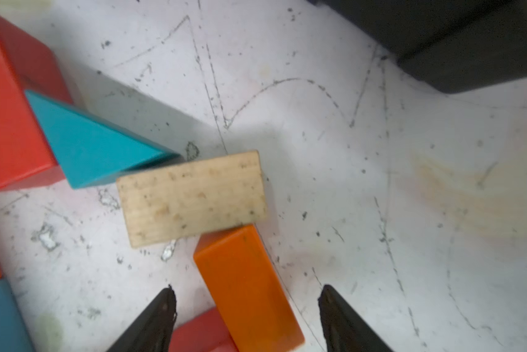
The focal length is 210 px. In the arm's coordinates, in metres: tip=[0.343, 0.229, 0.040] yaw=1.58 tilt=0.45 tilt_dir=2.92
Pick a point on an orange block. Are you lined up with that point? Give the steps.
Orange block: at (232, 257)
Where the gripper would land: (245, 300)
Error right in the picture ≈ -0.006 m
Error up in the picture ≈ 0.020 m
Picture right, in the arm's axes = (cos(yaw), sin(yaw)) = (cos(1.58), sin(1.58)) = (-0.009, 1.000)
Picture up, in the arm's axes = (-sin(yaw), cos(yaw)) = (-1.000, -0.009)
Move = error right × picture right + error up × picture up = -0.006 × (-0.009, 1.000) + 0.020 × (-1.000, -0.009) = (-0.020, -0.006) m
Goal = tip + move = (0.343, 0.229) + (-0.020, -0.006) = (0.323, 0.223) m
Distance to move = √((-0.020)² + (-0.006)²) = 0.021 m
Lined up (within 0.02 m)? 0.021 ≥ 0.02, so no
